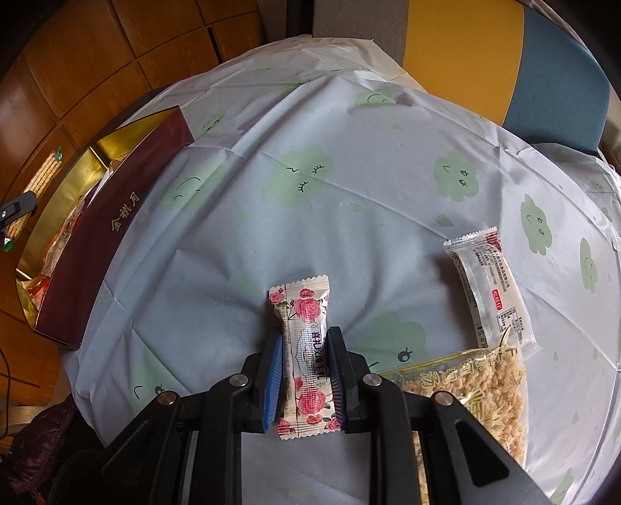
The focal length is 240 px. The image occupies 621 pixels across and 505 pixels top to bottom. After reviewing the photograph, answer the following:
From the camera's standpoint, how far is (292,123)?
196 millimetres

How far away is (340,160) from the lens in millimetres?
176

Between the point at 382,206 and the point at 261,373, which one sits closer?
the point at 261,373

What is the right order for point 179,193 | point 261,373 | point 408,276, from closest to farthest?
point 261,373, point 408,276, point 179,193

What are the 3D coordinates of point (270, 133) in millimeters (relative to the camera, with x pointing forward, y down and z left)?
(197, -131, 33)

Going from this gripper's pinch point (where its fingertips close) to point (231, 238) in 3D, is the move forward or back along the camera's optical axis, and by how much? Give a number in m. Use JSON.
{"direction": "forward", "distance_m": 0.025}

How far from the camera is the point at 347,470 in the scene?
9.0 cm

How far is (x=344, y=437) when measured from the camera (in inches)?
3.90

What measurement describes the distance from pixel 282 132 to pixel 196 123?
0.536 ft

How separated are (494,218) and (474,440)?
16.8 cm

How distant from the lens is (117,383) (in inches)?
4.66

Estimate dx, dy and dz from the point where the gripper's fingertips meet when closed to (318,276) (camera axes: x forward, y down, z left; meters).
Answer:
(0.008, -0.034, -0.006)

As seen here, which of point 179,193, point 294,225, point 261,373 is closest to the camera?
point 261,373

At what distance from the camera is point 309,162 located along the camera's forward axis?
6.96 inches

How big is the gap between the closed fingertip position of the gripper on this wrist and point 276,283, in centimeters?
3.6

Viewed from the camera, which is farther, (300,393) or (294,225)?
(294,225)

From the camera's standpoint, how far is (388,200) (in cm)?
15.6

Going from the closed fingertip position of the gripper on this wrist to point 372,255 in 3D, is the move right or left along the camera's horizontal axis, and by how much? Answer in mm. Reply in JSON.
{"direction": "right", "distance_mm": 39}

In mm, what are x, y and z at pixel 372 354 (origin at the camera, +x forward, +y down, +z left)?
(117, 44, -35)

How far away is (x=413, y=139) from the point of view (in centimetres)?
18.3

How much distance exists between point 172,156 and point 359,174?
196 mm

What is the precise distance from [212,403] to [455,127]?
0.309 m

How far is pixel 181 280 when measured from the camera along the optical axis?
0.146 meters

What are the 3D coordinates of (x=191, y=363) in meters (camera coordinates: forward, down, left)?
(0.122, 0.054, 0.067)

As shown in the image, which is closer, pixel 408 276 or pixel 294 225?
pixel 408 276

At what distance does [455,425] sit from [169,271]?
0.181 metres

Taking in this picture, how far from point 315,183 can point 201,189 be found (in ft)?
0.328
